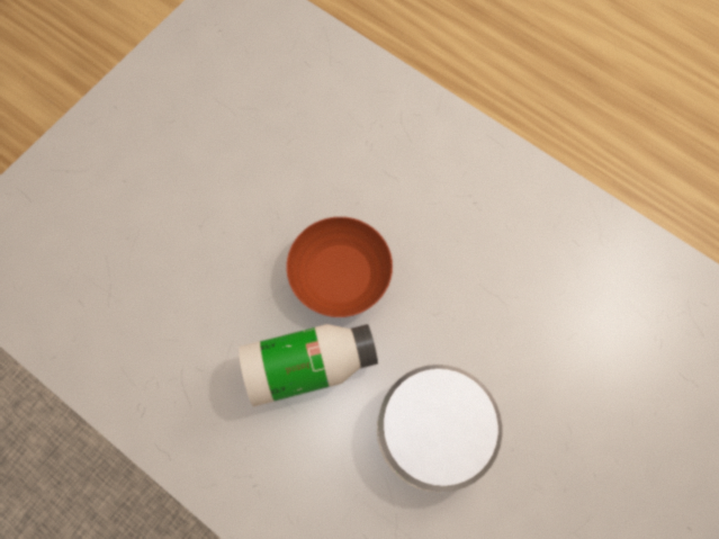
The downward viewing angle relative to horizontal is 71°.
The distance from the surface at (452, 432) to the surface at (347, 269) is 0.150 m.
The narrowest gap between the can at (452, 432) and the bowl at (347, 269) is 0.055 m.
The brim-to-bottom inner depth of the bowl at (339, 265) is 0.019 m.
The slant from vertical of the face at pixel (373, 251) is 48°.
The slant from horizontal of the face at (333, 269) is 0°.
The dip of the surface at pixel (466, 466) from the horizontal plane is 0°.
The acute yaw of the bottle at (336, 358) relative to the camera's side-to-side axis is 15°.
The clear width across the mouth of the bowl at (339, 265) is 0.078 m.
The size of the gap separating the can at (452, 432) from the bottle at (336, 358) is 0.018 m.
